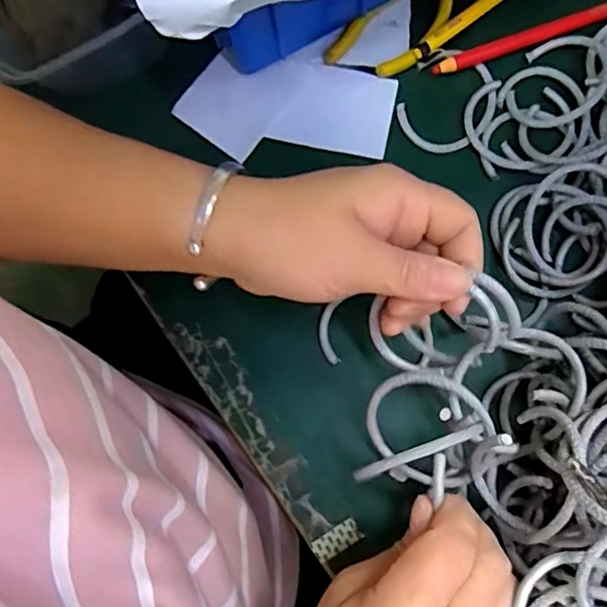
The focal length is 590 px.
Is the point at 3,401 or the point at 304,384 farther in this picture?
the point at 304,384

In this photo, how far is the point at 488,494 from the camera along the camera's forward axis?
0.27 metres

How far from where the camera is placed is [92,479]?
0.21m

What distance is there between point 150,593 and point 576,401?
7.90 inches

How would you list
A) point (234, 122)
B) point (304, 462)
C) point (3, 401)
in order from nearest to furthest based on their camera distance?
1. point (3, 401)
2. point (304, 462)
3. point (234, 122)

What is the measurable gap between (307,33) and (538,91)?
14.4cm

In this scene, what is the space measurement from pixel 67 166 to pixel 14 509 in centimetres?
14.2

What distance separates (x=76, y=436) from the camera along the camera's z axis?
0.21 metres

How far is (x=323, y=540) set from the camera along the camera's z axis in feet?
1.04

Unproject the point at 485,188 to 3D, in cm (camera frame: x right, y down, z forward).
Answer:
(10.9, -6.9, 34.7)

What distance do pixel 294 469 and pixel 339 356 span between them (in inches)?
2.68

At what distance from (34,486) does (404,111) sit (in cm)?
28.1

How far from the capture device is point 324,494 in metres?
0.32

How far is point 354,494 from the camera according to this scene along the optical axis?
12.74 inches

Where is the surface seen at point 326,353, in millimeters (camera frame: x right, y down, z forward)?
(13, 29, 334)

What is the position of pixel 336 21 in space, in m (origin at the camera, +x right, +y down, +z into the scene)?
(0.021, -0.170, 0.363)

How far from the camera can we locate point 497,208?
1.123ft

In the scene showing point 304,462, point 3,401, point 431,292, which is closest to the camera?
point 3,401

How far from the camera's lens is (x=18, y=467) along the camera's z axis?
0.630 ft

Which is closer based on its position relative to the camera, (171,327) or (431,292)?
(431,292)

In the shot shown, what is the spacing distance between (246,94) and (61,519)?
26.9 centimetres

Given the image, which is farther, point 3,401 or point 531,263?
point 531,263

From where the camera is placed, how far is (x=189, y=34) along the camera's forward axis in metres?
0.27
